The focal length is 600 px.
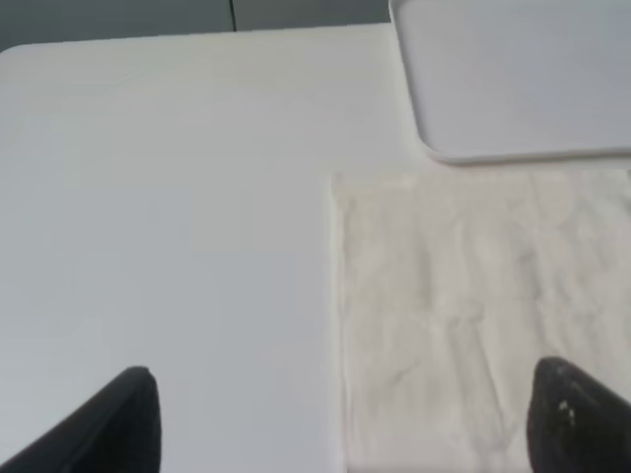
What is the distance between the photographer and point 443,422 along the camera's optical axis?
14.45 inches

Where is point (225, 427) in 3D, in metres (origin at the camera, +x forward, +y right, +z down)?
(0.369, -0.059, 0.115)

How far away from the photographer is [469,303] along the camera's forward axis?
16.45 inches

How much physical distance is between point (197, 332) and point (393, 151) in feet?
0.772

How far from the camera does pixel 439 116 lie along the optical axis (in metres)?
0.549

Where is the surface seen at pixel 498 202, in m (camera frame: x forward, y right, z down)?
(0.482, 0.142, -0.030)

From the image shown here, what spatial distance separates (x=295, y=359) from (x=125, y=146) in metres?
0.249

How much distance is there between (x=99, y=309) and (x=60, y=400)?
6.6 cm

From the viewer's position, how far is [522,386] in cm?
38.0

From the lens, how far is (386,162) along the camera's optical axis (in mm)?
517

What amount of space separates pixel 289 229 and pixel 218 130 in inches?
5.08

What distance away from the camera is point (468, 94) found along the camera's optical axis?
570 millimetres

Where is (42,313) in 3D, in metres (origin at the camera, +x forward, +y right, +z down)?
(0.414, -0.191, 0.051)

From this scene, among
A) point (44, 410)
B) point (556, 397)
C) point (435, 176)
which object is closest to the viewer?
point (556, 397)

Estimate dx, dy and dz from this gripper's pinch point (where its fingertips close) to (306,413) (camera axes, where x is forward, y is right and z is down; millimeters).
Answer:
(252, -13, 78)

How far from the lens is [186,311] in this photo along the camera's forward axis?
41.8cm

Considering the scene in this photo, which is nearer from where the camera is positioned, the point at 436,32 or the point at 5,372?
the point at 5,372

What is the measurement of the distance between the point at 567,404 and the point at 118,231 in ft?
1.339

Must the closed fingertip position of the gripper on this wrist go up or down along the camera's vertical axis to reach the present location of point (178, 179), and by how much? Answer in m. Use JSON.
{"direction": "up", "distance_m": 0.080}

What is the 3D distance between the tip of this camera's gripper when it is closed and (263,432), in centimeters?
26.3

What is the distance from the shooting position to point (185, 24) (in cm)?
66.5

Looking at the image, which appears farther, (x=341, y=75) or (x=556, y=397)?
(x=341, y=75)

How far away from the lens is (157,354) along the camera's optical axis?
1.306 feet

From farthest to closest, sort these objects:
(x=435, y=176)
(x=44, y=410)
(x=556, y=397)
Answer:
(x=435, y=176) > (x=44, y=410) > (x=556, y=397)

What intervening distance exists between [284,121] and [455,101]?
162mm

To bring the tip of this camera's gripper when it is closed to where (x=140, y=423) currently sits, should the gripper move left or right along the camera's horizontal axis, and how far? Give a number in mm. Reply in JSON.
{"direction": "left", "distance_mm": 36}
